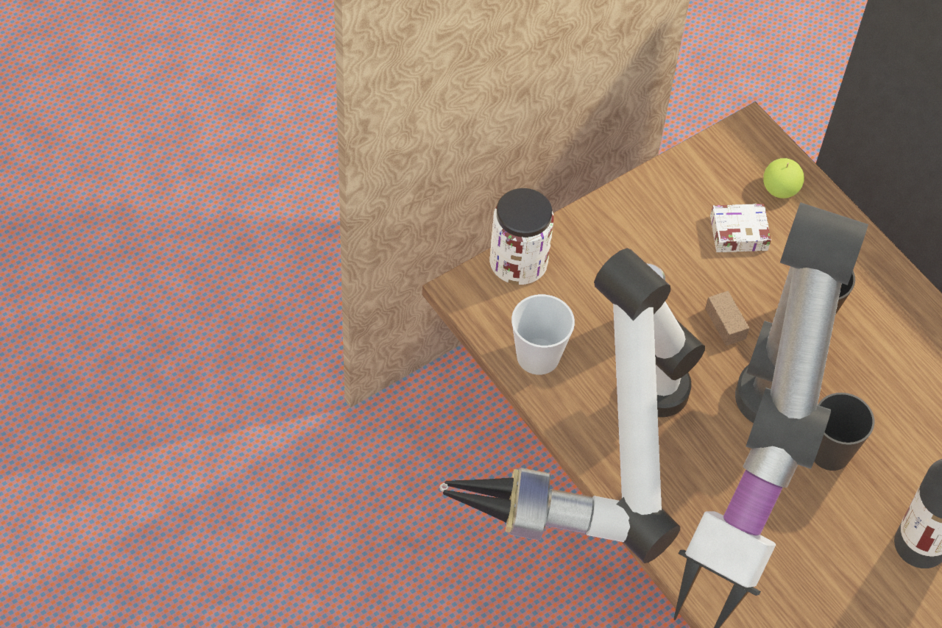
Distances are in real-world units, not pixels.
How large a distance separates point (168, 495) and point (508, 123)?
92.6cm

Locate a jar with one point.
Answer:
(521, 236)

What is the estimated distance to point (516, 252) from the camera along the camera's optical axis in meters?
2.842

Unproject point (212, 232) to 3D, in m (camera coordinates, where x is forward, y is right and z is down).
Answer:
(3.740, -0.505, -0.160)

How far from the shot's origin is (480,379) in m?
3.584

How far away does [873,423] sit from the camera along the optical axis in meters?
2.695

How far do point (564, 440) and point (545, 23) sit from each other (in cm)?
66.2

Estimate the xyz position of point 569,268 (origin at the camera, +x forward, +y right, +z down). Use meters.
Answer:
(2.940, 0.152, -0.071)

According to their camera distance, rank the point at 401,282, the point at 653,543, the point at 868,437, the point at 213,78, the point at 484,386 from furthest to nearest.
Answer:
the point at 213,78 > the point at 484,386 > the point at 401,282 > the point at 868,437 > the point at 653,543

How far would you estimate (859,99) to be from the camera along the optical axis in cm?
329.1

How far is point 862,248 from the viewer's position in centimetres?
298.4

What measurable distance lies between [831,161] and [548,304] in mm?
887

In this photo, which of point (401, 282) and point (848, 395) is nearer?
point (848, 395)

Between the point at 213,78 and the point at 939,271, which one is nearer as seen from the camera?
the point at 939,271

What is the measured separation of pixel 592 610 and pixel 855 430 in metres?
0.762

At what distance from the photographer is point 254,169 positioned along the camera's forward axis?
3.827 metres

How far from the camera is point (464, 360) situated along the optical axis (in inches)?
141.91

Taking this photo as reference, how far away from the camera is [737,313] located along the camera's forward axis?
2869 millimetres
